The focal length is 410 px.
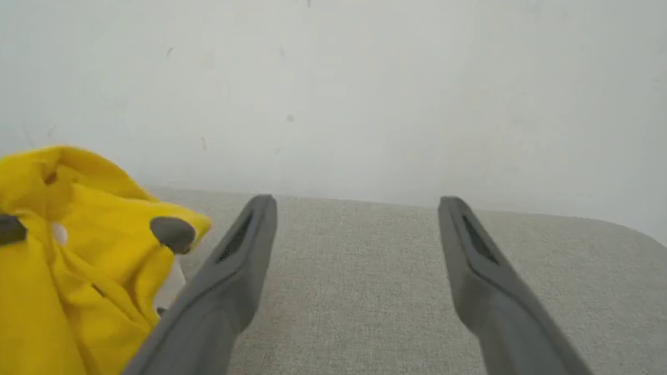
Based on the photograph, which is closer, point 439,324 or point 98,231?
point 98,231

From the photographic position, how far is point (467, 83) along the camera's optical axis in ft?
1.676

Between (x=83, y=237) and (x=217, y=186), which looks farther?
(x=217, y=186)

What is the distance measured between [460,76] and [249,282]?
18.97 inches

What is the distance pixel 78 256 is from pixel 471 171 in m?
0.503

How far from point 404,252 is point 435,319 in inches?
3.14

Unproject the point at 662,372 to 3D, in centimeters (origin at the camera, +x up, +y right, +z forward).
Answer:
(-12.5, 22.2, 26.7)

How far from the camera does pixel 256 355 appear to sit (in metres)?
0.267

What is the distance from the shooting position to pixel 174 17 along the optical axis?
1.656 ft

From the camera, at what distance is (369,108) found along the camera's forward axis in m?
0.542

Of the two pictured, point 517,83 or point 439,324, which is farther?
point 517,83

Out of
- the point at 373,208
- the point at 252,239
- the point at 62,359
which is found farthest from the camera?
the point at 373,208

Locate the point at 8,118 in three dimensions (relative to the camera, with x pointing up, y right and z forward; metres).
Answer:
(0.101, -0.474, 0.608)

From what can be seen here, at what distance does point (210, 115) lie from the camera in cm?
57.1

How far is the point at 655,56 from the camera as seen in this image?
469 millimetres

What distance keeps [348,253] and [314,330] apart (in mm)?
89

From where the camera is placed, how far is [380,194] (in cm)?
60.9

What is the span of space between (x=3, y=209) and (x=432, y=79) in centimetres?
45.1

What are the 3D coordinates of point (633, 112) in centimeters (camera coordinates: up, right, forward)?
(9.8, 39.7, 50.9)

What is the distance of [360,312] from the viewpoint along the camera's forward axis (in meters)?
0.301

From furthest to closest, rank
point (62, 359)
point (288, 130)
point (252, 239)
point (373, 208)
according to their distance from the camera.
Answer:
point (288, 130) → point (373, 208) → point (62, 359) → point (252, 239)

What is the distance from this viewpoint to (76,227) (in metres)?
0.188

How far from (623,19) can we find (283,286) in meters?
0.490
